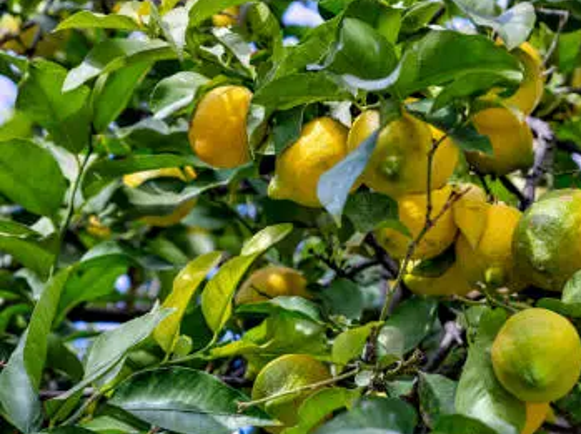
The width across the lemon at <403, 155> works out to 5.1 cm.
For the leaf at <185, 403>, the width is 4.2 cm.
Tip to tip, the leaf at <185, 403> measures about 10.5 cm.
Measured from the camera, the leaf at <185, 403> is 118.3 cm away.
The lemon at <403, 155> is at a depth of 112.5 cm.
